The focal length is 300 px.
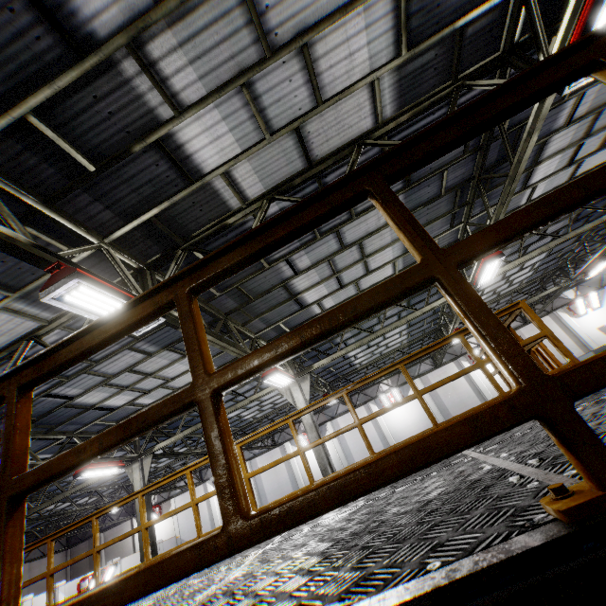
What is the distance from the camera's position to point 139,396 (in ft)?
34.9

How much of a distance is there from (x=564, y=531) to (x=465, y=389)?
26.3 metres

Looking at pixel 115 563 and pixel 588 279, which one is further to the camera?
pixel 588 279

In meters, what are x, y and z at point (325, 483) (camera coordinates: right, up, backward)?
(0.07, -0.55, -0.92)

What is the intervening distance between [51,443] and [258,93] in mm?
13578

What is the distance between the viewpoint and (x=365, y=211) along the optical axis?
23.5 ft

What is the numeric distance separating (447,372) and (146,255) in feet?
79.8

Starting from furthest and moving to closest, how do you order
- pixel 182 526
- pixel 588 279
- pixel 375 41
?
1. pixel 182 526
2. pixel 588 279
3. pixel 375 41

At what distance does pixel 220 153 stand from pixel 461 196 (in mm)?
6642

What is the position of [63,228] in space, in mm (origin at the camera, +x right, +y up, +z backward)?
(-3659, 1137, -4637)

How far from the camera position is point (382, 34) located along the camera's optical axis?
429cm

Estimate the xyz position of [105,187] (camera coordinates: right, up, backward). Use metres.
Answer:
(-2.97, 1.73, -4.55)

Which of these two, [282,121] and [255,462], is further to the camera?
[255,462]

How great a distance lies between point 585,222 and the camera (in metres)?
13.3

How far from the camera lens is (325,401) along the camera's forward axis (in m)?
4.89

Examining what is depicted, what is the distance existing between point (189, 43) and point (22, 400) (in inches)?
163

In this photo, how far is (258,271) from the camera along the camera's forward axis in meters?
7.48

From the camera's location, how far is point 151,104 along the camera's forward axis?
3.94 metres

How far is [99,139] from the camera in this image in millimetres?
4031

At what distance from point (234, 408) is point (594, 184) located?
12.9 meters

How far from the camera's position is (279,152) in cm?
517

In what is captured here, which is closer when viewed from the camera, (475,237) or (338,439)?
(475,237)

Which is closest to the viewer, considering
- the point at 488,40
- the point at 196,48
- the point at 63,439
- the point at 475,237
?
the point at 475,237
